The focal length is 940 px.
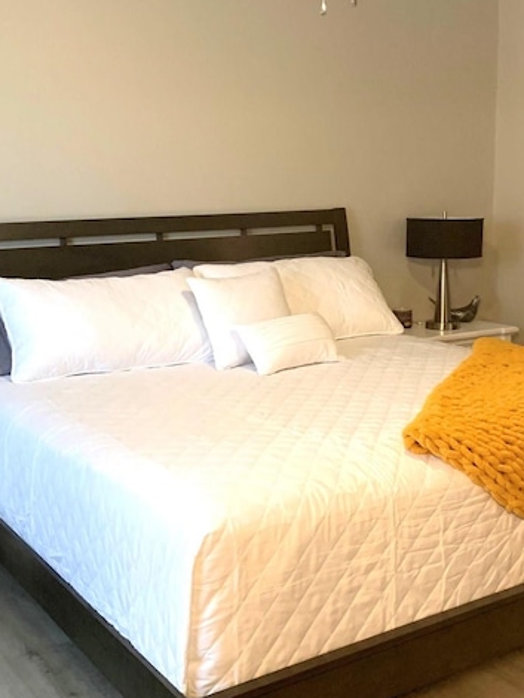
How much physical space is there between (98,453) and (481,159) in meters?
3.31

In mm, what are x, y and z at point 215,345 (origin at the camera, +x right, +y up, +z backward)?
(-169, 14, -3480)

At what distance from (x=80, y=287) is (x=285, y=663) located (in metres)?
1.84

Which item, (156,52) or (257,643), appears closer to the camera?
(257,643)

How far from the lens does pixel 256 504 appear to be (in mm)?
2063

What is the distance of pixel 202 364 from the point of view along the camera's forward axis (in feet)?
11.6

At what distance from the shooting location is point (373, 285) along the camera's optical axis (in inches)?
163

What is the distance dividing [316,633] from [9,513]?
1.24 m

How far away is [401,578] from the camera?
2255 millimetres

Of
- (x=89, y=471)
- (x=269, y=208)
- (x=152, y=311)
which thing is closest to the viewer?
(x=89, y=471)

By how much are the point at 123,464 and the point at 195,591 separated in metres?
0.51

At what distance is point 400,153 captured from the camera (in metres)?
4.75

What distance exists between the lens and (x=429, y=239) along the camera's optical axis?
15.0 ft

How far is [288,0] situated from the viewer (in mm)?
4275

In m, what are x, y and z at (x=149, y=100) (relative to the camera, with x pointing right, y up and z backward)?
(-0.47, 1.04, -3.97)

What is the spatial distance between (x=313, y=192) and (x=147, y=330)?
139 centimetres

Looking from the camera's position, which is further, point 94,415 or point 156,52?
point 156,52

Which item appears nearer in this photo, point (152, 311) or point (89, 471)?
point (89, 471)

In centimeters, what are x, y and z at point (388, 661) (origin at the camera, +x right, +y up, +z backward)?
(30, -74, -223)

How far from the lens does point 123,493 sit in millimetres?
2238

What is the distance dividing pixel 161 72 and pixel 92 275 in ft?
3.02

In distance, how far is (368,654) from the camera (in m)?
2.19

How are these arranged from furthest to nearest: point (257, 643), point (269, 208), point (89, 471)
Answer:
point (269, 208)
point (89, 471)
point (257, 643)
